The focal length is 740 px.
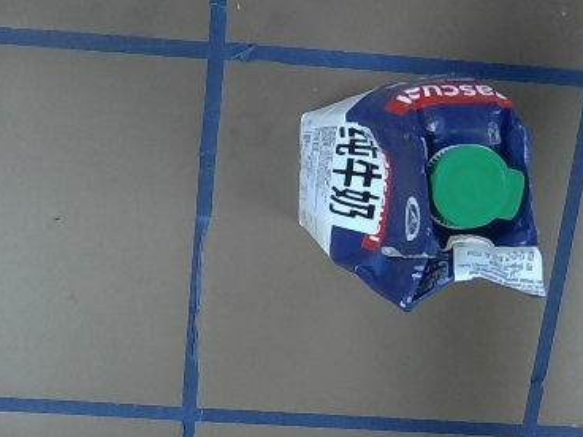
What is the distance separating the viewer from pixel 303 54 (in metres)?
0.46

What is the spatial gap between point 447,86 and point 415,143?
39 millimetres

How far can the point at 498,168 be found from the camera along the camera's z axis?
289 millimetres

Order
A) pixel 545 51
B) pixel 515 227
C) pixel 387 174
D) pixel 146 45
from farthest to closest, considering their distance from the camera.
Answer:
pixel 545 51, pixel 146 45, pixel 387 174, pixel 515 227

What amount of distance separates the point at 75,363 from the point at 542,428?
0.33 m

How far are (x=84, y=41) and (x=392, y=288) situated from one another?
25.7 centimetres

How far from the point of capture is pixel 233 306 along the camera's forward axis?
0.48 metres

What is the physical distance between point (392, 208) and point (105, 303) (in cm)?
22.8

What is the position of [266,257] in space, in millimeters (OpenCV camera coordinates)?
(-16, 25, 477)

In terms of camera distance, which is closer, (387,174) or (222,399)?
(387,174)

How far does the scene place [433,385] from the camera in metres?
0.51

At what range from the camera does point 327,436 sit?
1.653ft

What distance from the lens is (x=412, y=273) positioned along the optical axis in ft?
0.93

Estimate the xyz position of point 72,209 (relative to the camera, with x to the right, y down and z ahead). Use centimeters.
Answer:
(-13.8, -0.6, 45.7)

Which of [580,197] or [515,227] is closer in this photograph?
[515,227]

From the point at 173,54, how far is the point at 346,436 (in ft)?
0.91

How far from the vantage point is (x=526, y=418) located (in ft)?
1.70

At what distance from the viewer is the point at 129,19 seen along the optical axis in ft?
1.45

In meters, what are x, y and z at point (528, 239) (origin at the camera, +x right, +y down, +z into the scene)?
(0.089, 0.008, 0.287)

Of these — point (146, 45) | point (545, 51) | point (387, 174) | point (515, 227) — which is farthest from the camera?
point (545, 51)

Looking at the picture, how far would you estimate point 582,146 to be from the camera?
0.49 meters

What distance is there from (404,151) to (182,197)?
0.660ft

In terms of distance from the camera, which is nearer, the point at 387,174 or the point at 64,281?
the point at 387,174
